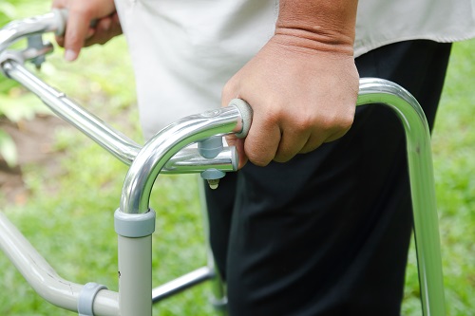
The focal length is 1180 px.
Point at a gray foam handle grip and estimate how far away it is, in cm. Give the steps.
Location: (243, 115)
Endpoints: (240, 99), (246, 135)
Size in the image = sqrt((246 - 240)**2 + (135 - 99)**2) = 36 px
True size ~ 3.2 cm
Depth = focal length * true size / size in the image = 1180 * 3.2 / 36 = 104.9 cm
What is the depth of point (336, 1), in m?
1.07
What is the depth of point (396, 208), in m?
1.34
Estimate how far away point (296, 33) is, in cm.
107.7
